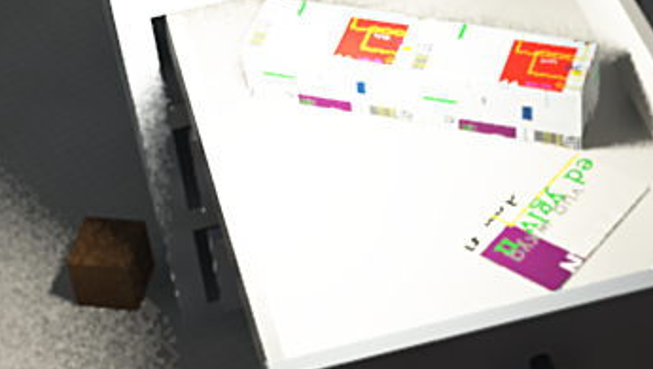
### Tell me the distance from the viewpoint to the card seen at [555, 218]. Use inches.
36.7

### depth of the block seen at [110, 263]
Use inches.
44.8

### How far off is the point at [396, 27] from whoever took this picture? Use inches.
38.9

### In terms of distance from the camera, does the point at [10, 188] exceed the point at [356, 279]? (Y/N)
Y

### Estimate how far from the lens the point at [489, 299] is. Use inches.
35.5

### Along the viewing direction, how far away is the point at [139, 281]? Use inches.
45.6

